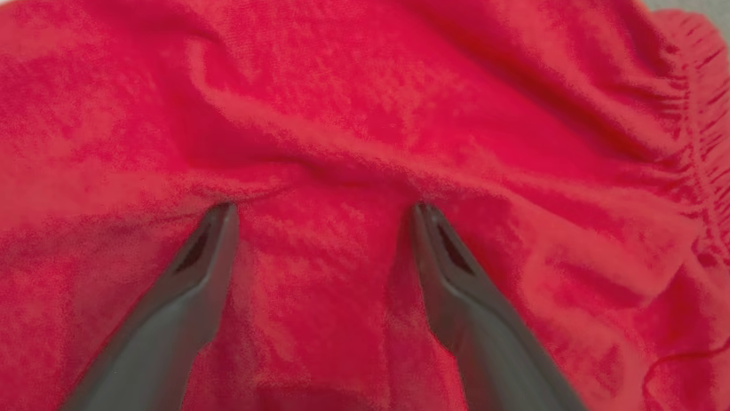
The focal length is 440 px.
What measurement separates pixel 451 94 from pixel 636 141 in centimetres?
5.3

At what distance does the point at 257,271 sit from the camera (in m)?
0.098

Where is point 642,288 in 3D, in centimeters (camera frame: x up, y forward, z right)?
(-2.1, 11.7, 7.0)

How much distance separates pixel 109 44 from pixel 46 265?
0.162ft

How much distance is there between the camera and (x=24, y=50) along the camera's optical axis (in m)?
0.078

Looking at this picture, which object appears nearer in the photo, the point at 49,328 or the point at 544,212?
the point at 49,328

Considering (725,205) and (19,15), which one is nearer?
(19,15)

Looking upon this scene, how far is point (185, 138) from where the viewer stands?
0.306 ft

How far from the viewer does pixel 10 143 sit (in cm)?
8.0

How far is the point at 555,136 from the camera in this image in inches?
4.89

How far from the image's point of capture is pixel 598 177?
128mm

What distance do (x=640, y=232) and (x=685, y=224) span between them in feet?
0.044

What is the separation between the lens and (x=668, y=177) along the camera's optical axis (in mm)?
131

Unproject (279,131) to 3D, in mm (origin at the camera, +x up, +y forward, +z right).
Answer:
(17, 95, -19)

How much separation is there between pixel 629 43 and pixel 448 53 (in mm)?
48

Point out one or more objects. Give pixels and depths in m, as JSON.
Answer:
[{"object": "puckered waistband", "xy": [707, 117], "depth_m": 0.132}]

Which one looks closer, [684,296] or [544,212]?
[544,212]

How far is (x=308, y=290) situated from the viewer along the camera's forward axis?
0.102 metres
